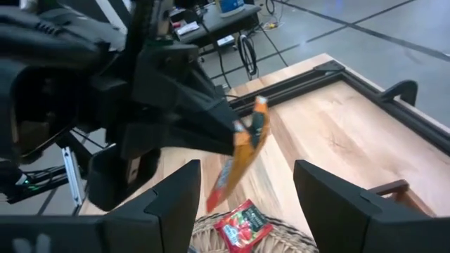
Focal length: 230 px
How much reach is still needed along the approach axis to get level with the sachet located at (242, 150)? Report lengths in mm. about 14 mm
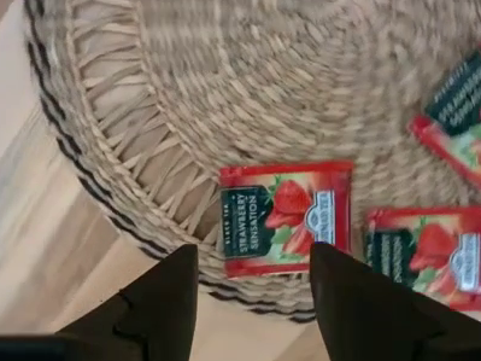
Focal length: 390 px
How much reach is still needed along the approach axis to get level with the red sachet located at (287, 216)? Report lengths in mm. about 114 mm
